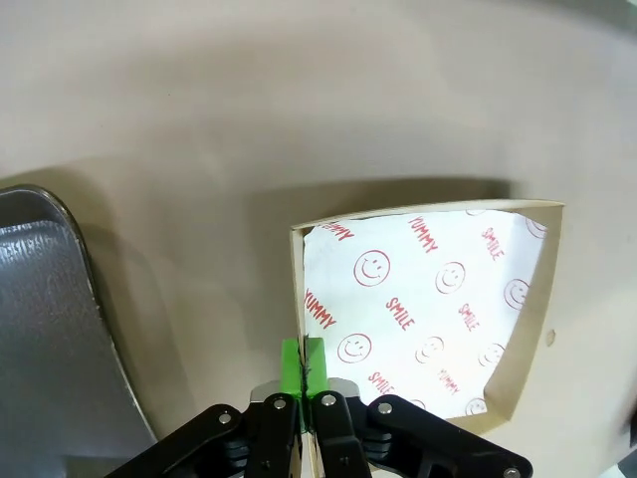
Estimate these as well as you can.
**Along the viewing direction, how far away is the point at (353, 312)? Use centimetres.**
17.7

**Compute the depth of the point at (609, 193) in camera coordinates. Use centimetres.**
18.6

**Figure out the depth difference between the point at (613, 370) and the closer point at (72, 315)
Use centimetres.**
9.9

